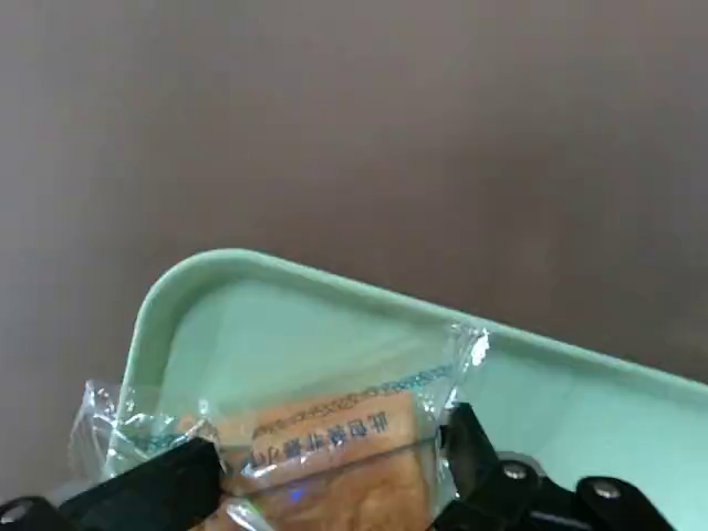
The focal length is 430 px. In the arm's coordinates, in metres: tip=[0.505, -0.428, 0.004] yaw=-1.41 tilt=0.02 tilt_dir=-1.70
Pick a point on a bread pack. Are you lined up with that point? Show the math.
Bread pack: at (332, 443)
Spot straight below the gripper: (333, 410)
Error right in the picture: about 0.001 m
Error up in the picture: about 0.001 m
Picture right, in the arm's axes = (cos(yaw), sin(yaw)) = (cos(-1.41), sin(-1.41)) = (0.160, -0.987)
Picture up, in the arm's axes = (-sin(yaw), cos(yaw)) = (0.987, 0.160)
Move = error right * picture right + error up * picture up = 0.001 * (0.160, -0.987) + 0.001 * (0.987, 0.160) = (0.001, -0.001) m
Goal = tip + move = (0.505, -0.428) + (0.001, -0.001) = (0.506, -0.429) m
Distance to move = sqrt(0.001^2 + (-0.001)^2) = 0.001 m
Lined up (within 0.02 m)? 0.001 < 0.02, so yes
